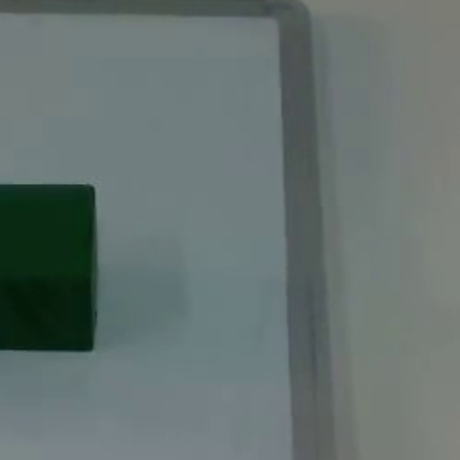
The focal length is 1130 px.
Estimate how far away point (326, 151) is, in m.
0.548
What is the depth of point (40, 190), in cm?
46.3
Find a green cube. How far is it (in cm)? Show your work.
Position in the image: (34, 239)
Edge pixels: (30, 185), (30, 349)
Apparent size = 349 − 185 = 164 px
True size ≈ 6.8 cm
Distance from the camera = focal length × true size ÷ apparent size = 1130 × 6.8 ÷ 164 = 46.9 cm
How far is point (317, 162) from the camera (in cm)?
54.1
